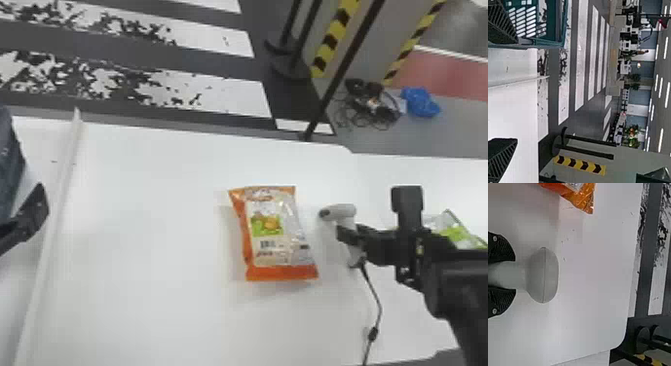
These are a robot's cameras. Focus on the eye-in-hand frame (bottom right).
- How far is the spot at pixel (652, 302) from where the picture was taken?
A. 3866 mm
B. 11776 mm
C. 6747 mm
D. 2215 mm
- D
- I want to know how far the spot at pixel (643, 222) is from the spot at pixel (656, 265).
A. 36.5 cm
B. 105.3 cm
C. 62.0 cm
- C
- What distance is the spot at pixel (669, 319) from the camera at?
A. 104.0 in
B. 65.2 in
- A
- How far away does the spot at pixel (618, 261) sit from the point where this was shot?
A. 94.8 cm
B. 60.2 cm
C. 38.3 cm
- C
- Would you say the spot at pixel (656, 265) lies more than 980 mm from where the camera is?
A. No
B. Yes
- B
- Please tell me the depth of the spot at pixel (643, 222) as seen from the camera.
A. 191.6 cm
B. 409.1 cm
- A
